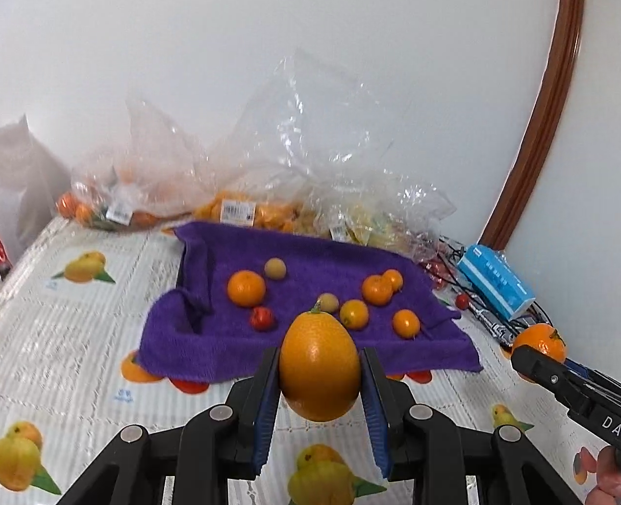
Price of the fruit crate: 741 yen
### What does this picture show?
A black gripper holds an egg-shaped orange fruit in front of a purple towel with small fruits on it, with clear plastic bags of fruit behind and another gripper at the right.

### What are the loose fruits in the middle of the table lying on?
A purple towel

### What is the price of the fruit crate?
741 yen

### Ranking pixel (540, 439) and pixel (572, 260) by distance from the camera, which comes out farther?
pixel (572, 260)

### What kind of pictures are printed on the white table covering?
Pictures of fruit

